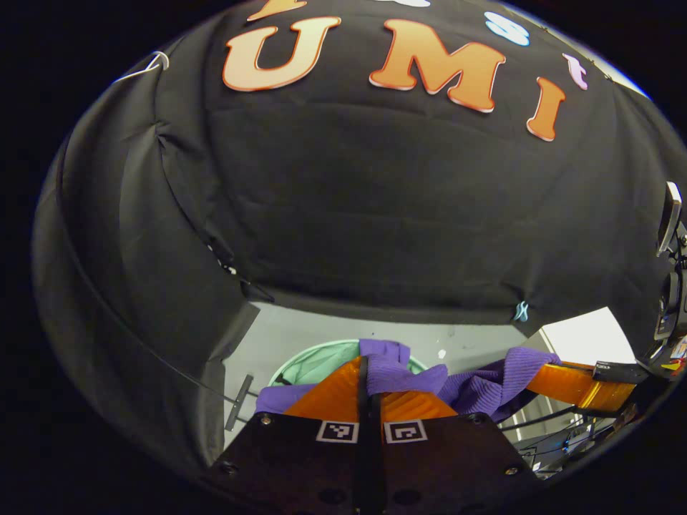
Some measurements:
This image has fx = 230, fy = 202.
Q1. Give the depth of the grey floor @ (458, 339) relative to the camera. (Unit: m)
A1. around 1.003 m

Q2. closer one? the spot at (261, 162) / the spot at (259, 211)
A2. the spot at (261, 162)

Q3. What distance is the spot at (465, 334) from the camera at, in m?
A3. around 1.028 m

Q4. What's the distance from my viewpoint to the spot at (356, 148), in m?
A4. around 0.571 m

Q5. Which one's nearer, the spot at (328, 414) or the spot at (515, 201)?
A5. the spot at (328, 414)

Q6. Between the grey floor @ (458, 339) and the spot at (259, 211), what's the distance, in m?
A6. around 1.131 m

